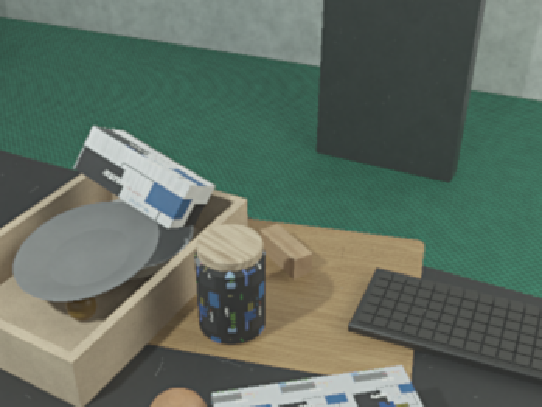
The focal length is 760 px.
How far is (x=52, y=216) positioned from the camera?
1.10m

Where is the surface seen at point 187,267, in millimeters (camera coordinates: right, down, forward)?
(-111, 85, 989)

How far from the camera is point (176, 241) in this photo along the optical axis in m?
1.10

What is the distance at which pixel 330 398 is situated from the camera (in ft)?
2.60

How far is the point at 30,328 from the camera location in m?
0.96

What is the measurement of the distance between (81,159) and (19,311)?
8.80 inches

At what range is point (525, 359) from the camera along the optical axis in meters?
0.91

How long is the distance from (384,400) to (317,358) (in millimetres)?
152

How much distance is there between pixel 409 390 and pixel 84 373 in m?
0.36

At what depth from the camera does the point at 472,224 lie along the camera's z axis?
250.6 centimetres

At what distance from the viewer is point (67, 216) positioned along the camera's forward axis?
106.3 centimetres

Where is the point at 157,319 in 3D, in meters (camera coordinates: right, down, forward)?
(-0.146, 0.148, 0.956)

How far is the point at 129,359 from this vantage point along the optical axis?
92.2 centimetres
